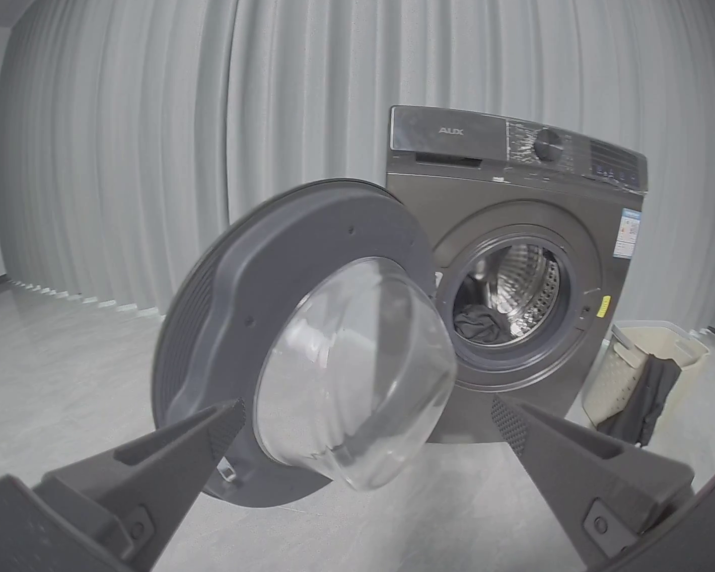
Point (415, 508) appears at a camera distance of 0.52 m.
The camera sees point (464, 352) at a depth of 0.57 m.
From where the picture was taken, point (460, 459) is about 0.65 m away.
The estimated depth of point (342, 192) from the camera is 0.24 m.
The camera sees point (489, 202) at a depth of 0.44 m.
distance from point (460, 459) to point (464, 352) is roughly 0.36 m
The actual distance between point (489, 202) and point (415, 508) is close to 0.71 m.
